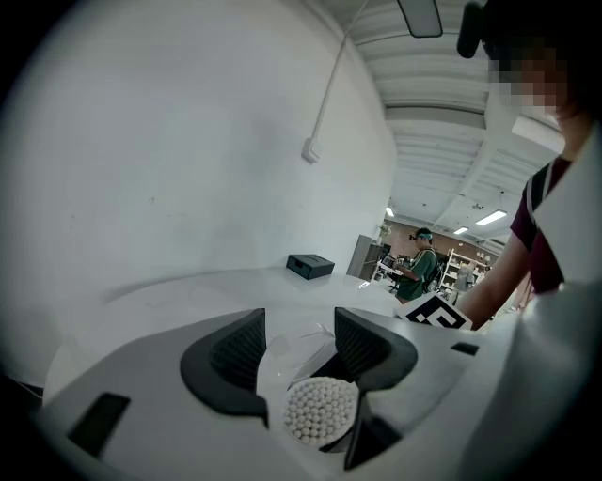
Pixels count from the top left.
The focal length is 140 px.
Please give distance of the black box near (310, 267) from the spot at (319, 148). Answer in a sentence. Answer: I get 564 mm.
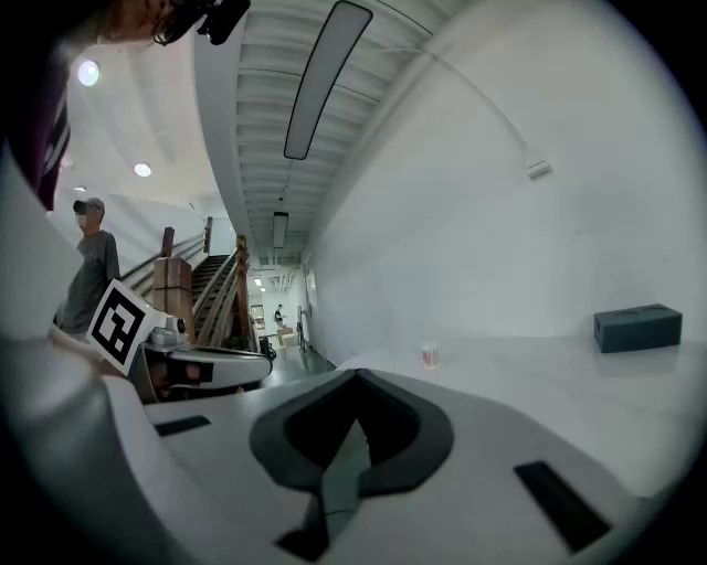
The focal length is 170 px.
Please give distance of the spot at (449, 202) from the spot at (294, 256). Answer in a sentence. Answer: I get 3905 mm.
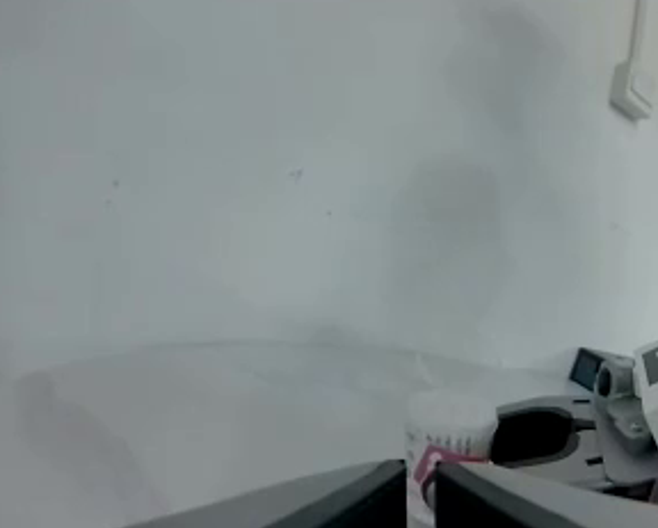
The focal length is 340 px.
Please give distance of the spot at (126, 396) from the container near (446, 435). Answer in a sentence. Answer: I get 251 mm.
